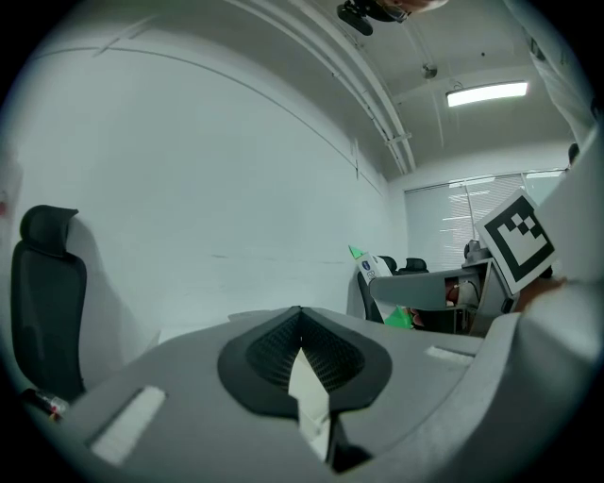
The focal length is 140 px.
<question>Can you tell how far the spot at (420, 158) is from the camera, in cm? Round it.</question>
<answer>205 centimetres.</answer>
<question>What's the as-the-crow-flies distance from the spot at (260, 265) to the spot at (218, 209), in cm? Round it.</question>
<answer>34 centimetres.</answer>
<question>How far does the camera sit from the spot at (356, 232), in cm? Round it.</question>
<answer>138 centimetres.</answer>
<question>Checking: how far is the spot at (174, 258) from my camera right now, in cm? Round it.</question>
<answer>45 centimetres.</answer>
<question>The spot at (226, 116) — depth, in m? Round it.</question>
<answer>0.58 metres.</answer>
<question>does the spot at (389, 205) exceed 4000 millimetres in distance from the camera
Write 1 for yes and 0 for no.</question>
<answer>0</answer>
